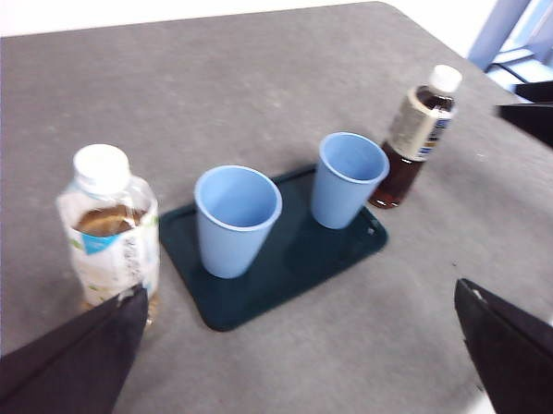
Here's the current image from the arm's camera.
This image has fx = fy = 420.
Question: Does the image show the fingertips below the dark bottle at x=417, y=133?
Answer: yes

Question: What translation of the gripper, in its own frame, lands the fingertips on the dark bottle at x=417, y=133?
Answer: right: 14.1 cm; down: 4.3 cm; forward: 41.1 cm

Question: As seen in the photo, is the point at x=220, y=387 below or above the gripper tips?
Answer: below

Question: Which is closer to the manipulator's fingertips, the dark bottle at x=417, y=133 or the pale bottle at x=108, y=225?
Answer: pale bottle

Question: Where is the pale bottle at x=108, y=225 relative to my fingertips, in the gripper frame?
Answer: left: 13.5 cm; down: 5.3 cm; forward: 16.0 cm

